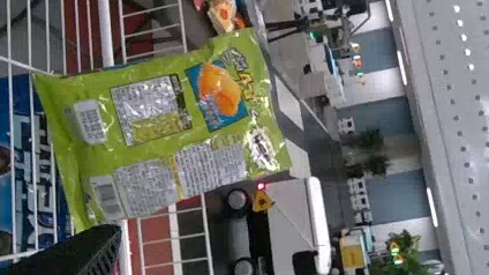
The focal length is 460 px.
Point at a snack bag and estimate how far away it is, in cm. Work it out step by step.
Location: (160, 131)
Opposite edges: (55, 153), (270, 99)
Size in pixels = √((270 − 55)² + (153 − 99)²) = 222 px
Real size ≈ 21.3 cm
Depth = focal length × real size ÷ size in pixels = 460 × 21.3 ÷ 222 = 44.1 cm
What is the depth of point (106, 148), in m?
0.41
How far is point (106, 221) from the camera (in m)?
0.43
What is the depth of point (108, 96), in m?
0.41
